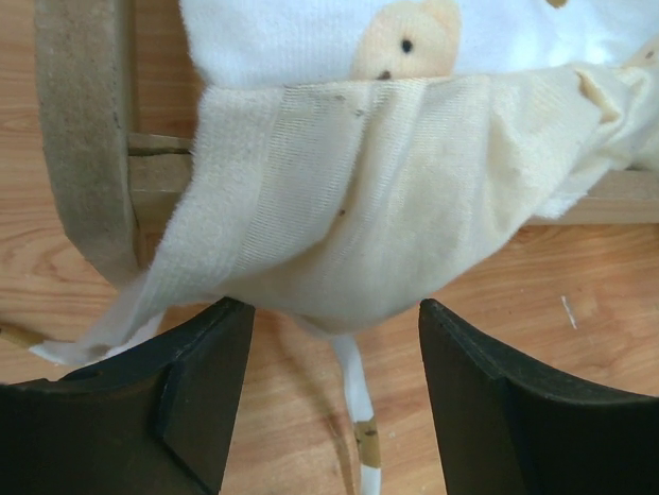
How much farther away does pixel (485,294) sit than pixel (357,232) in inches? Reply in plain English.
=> 7.0 inches behind.
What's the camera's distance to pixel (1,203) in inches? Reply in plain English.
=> Somewhere near 7.6 inches.
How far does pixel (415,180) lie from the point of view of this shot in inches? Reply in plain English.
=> Approximately 4.3 inches.
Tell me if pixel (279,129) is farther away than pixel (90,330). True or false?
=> False.
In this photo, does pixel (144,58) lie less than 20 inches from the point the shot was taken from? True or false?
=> True.
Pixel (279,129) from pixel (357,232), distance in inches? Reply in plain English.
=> It comes to 1.2 inches.
